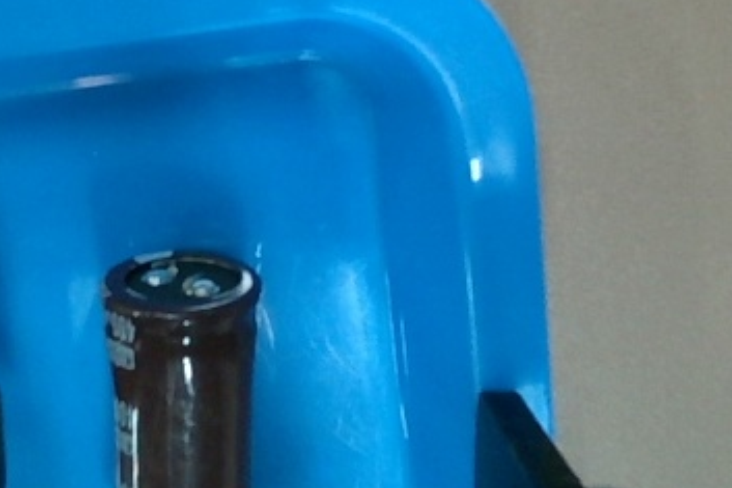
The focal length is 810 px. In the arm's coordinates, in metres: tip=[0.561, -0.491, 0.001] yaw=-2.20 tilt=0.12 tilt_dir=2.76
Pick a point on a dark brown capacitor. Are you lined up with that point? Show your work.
Dark brown capacitor: pixel (183, 453)
Spot straight below the gripper: (240, 431)
Error right in the picture ≈ -0.009 m
Error up in the picture ≈ 0.011 m (as if seen from straight overhead; perspective puts the point's pixel below the landing spot)
Picture right, in the arm's axes = (cos(yaw), sin(yaw)) = (cos(-2.20), sin(-2.20)) = (-0.589, -0.808)
Picture up, in the arm's axes = (-sin(yaw), cos(yaw)) = (0.808, -0.589)
Move = error right · picture right + error up · picture up = -0.009 · (-0.589, -0.808) + 0.011 · (0.808, -0.589) = (0.014, 0.001) m
New position = tip + move = (0.561, -0.491) + (0.014, 0.001) = (0.575, -0.490) m
Length of the move = √(0.014² + 0.001²) = 0.014 m
Lined up (within 0.02 m)? 0.014 < 0.02, so yes
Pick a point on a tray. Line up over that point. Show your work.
Tray: pixel (451, 36)
Spot straight below the gripper: (240, 431)
Error right in the picture ≈ 0.037 m
Error up in the picture ≈ 0.082 m
Picture right, in the arm's axes = (cos(yaw), sin(yaw)) = (cos(-2.20), sin(-2.20)) = (-0.589, -0.808)
Picture up, in the arm's axes = (-sin(yaw), cos(yaw)) = (0.808, -0.589)
Move = error right · picture right + error up · picture up = 0.037 · (-0.589, -0.808) + 0.082 · (0.808, -0.589) = (0.044, -0.078) m
New position = tip + move = (0.561, -0.491) + (0.044, -0.078) = (0.605, -0.569) m
Length of the move = √(0.044² + (-0.078)²) = 0.090 m
Lined up already (within 0.02 m)? 0.090 ≥ 0.02, so no
